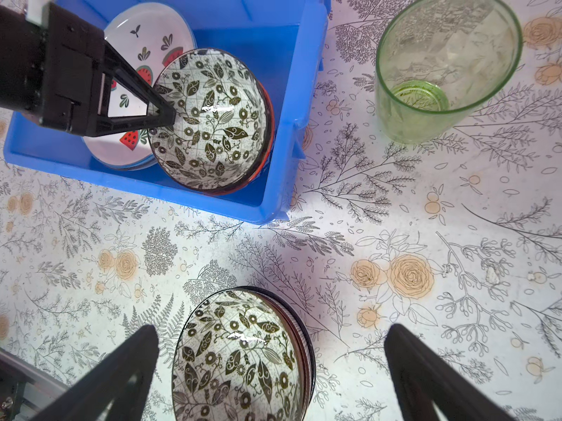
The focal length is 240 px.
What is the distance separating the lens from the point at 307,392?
180mm

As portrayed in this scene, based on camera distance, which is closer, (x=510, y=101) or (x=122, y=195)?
(x=510, y=101)

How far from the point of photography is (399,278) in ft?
0.782

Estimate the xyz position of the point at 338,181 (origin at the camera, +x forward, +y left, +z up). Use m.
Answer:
(0.262, -0.062, 0.030)

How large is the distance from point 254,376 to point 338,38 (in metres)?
0.353

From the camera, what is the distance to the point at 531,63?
225 mm

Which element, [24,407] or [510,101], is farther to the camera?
[24,407]

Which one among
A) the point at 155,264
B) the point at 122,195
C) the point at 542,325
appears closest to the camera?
the point at 542,325

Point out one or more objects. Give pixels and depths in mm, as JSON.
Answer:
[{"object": "green tumbler", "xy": [445, 73], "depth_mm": 226}, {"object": "bowl", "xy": [211, 120], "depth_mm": 249}, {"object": "watermelon plate", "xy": [153, 39], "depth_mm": 304}]

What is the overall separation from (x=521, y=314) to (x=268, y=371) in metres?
0.224

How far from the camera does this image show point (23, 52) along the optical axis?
0.133 metres

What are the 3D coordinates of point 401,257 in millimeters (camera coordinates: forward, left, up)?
(239, -118, -43)

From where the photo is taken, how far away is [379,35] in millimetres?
264

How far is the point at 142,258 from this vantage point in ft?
1.066

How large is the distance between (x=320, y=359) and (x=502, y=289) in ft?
0.579

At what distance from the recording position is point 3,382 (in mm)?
366

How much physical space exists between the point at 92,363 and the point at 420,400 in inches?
16.85

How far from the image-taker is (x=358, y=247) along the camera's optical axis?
25.1 cm
